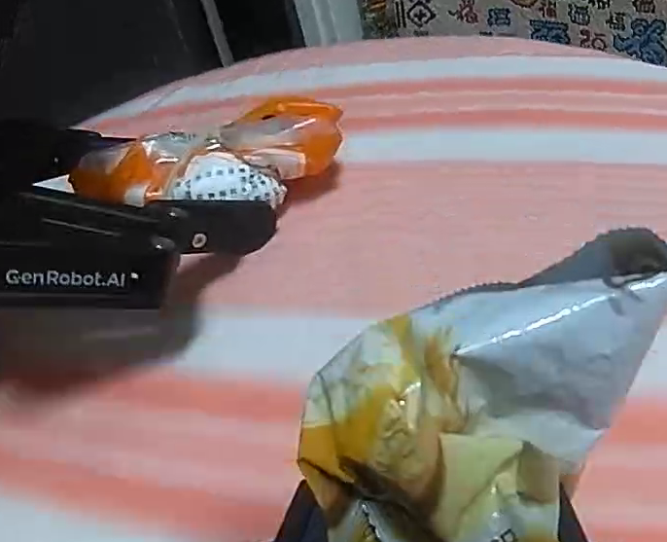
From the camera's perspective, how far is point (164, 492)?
5.95 inches

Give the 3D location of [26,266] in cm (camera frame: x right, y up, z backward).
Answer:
(-8.2, 0.3, -14.5)

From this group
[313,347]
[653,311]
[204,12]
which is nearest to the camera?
[653,311]

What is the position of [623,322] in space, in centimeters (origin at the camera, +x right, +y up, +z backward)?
(4.7, -0.8, -8.9)

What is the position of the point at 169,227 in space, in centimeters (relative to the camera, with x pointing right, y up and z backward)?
(-5.1, 1.4, -18.3)

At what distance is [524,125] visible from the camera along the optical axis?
0.246 m

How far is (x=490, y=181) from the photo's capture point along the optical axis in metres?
0.220

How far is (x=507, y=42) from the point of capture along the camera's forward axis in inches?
12.41

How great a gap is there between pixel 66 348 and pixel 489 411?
172 millimetres

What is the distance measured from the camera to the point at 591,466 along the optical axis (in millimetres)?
127

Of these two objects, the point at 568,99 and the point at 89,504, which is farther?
the point at 568,99

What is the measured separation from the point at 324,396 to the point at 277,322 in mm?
89

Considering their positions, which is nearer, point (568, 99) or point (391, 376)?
point (391, 376)

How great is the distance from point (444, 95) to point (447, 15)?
1.216ft

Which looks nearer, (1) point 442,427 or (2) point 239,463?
(1) point 442,427

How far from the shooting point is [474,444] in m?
0.088

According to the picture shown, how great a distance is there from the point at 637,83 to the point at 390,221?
0.155m

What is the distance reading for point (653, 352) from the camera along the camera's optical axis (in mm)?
146

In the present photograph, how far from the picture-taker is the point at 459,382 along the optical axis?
0.300 feet

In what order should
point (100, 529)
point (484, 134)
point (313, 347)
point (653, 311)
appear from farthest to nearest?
1. point (484, 134)
2. point (313, 347)
3. point (100, 529)
4. point (653, 311)

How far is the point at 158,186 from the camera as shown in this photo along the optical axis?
22.1 cm

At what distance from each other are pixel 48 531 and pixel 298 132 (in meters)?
0.162

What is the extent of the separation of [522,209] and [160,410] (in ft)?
0.452
